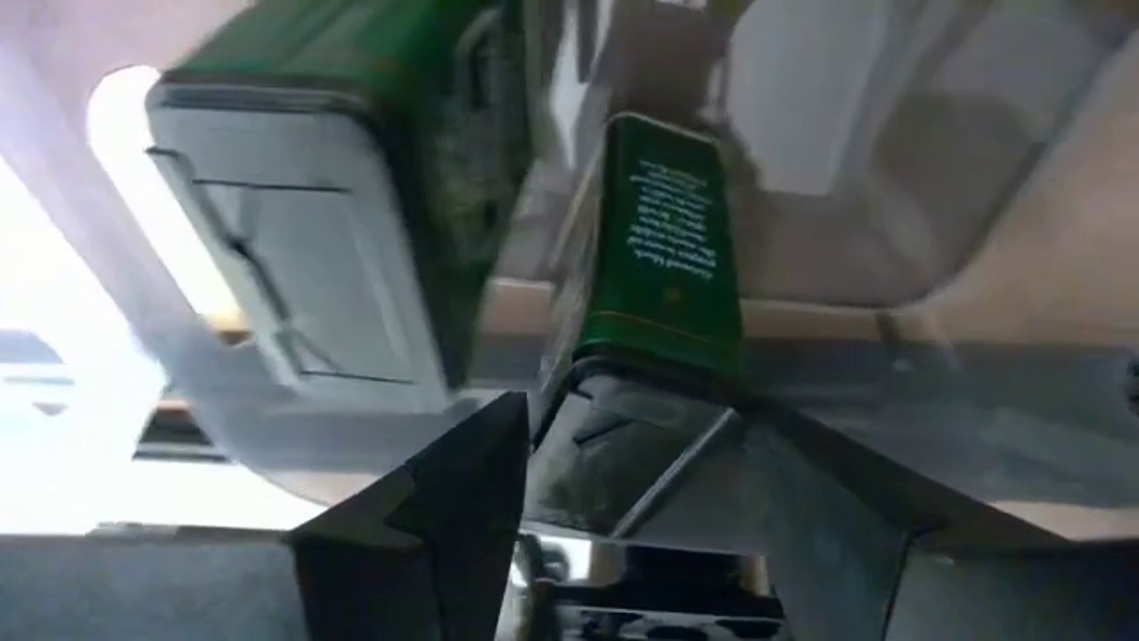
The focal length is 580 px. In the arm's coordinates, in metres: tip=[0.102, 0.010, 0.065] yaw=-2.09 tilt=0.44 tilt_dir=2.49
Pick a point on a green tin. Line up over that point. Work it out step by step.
Green tin: at (657, 250)
Going straight down, the gripper lands at: (627, 202)
Gap right in the picture ≈ 0.004 m
Gap up in the picture ≈ 0.024 m, after correcting for the viewing angle (in raw pixels, the point is below the landing spot)
Picture right, in the arm's axes = (cos(yaw), sin(yaw)) = (cos(-2.09), sin(-2.09)) = (-0.496, -0.868)
Picture up, in the arm's axes = (-sin(yaw), cos(yaw)) = (0.868, -0.496)
Move = gap right × picture right + gap up × picture up = 0.004 × (-0.496, -0.868) + 0.024 × (0.868, -0.496) = (0.019, -0.015) m
Goal = tip + move = (0.102, 0.010) + (0.019, -0.015) = (0.121, -0.005) m
Length of the move = √(0.019² + (-0.015)²) = 0.024 m
Lined up before the move (within 0.02 m)? 0.024 ≥ 0.02, so no
